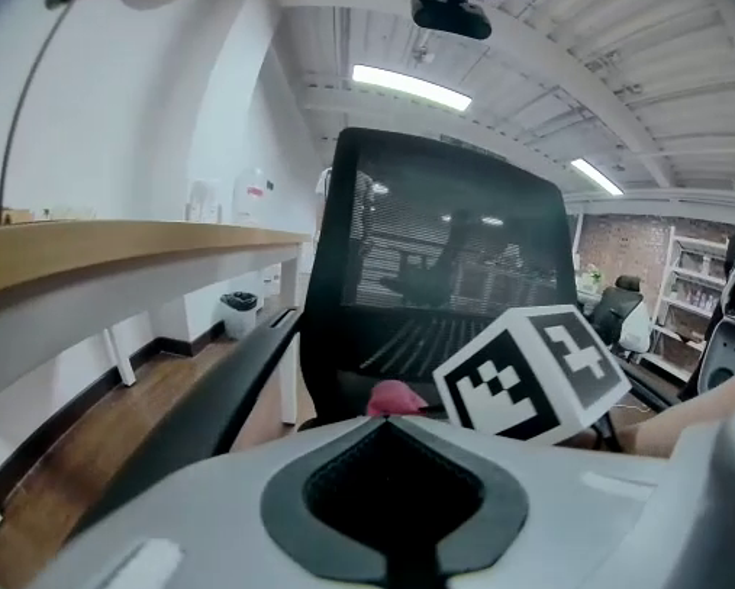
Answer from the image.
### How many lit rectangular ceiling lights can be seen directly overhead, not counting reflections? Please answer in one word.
Two

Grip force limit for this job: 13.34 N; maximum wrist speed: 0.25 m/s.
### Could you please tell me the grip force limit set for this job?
13.34 N

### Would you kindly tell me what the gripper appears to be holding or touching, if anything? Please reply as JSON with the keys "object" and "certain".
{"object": "small pinkish-red item at the gripper's tip, possibly only behind it", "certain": false}

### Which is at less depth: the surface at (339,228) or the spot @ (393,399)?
The spot @ (393,399) is in front.

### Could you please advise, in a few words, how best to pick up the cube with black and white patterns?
Grip opposite faces gently and squarely.

